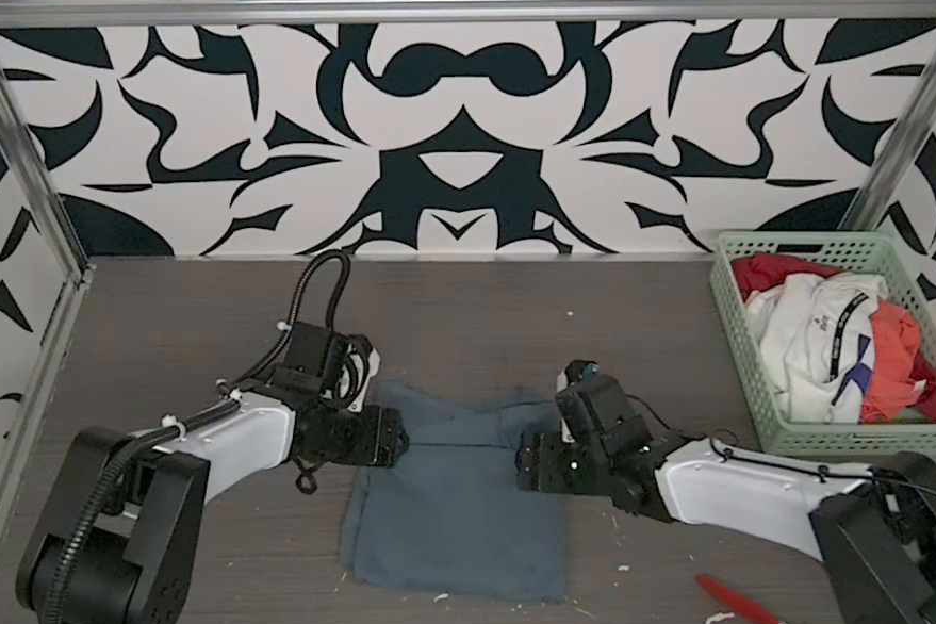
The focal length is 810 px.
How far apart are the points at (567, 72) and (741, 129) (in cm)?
27.1
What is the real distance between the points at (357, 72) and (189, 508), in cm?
70.2
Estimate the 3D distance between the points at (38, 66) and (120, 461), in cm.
71.4
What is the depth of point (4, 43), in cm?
101.2
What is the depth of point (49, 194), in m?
1.17
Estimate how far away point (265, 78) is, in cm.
105.4
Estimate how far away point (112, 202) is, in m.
1.21
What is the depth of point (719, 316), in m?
1.16
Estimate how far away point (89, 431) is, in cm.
54.2
